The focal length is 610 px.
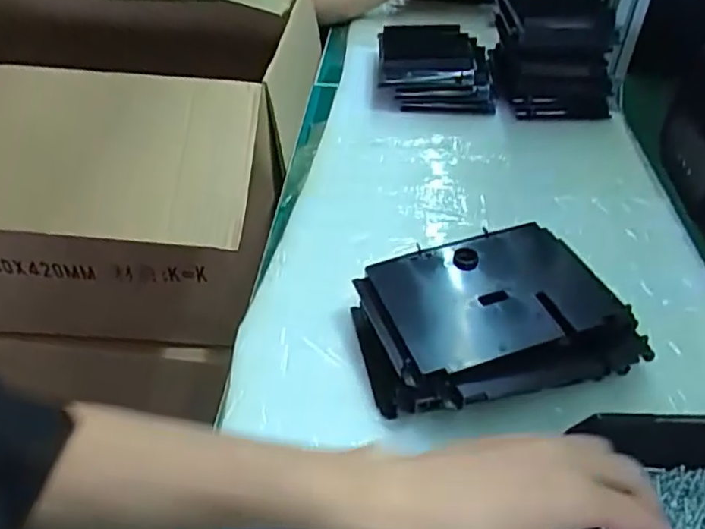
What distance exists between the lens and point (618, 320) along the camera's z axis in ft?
1.509

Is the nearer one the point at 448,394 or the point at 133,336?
the point at 448,394

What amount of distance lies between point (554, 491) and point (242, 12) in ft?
2.390

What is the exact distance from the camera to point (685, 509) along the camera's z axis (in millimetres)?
381

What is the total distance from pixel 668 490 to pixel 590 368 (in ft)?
0.329

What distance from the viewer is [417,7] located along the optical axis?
3.609 feet

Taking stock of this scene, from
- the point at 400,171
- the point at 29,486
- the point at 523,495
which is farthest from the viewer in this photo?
the point at 400,171

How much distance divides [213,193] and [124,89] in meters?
0.156

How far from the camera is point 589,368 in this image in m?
0.457

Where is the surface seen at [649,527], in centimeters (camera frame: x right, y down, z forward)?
(13.9, 12.3, 27.9)

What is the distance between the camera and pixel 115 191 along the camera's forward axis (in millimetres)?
606

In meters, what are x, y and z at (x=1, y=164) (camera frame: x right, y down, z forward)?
(-0.345, -0.099, 0.619)

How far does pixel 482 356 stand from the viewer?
429 millimetres

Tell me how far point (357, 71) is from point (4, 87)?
453 millimetres

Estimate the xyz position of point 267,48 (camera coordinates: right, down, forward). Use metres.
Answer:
(-0.115, -0.294, 0.835)

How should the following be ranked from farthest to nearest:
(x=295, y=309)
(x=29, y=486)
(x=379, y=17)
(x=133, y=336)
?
(x=379, y=17)
(x=133, y=336)
(x=295, y=309)
(x=29, y=486)

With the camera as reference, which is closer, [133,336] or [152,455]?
[152,455]

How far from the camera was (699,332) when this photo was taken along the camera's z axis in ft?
1.687

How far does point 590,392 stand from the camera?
1.518ft

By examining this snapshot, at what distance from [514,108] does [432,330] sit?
445mm

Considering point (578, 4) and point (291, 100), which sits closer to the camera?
point (578, 4)

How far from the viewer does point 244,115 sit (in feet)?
2.033

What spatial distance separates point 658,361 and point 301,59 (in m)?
0.685
